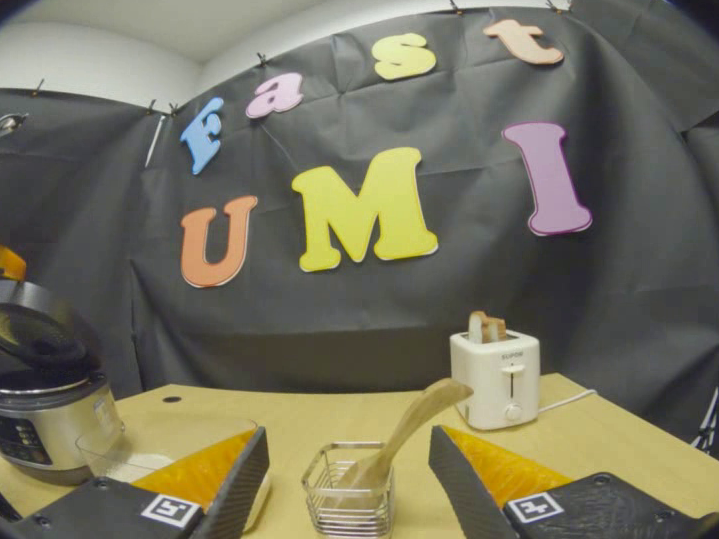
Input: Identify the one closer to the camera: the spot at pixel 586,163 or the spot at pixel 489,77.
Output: The spot at pixel 586,163.
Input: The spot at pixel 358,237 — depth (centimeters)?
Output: ~78.7 cm.
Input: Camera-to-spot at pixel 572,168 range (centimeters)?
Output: ~61.3 cm.
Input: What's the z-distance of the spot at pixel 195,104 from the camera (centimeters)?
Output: ~116.6 cm.
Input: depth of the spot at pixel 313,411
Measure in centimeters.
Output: ~66.0 cm.
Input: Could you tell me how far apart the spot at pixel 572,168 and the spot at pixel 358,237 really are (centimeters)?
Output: ~55.3 cm.
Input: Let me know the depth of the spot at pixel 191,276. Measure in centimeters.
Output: ~99.1 cm.
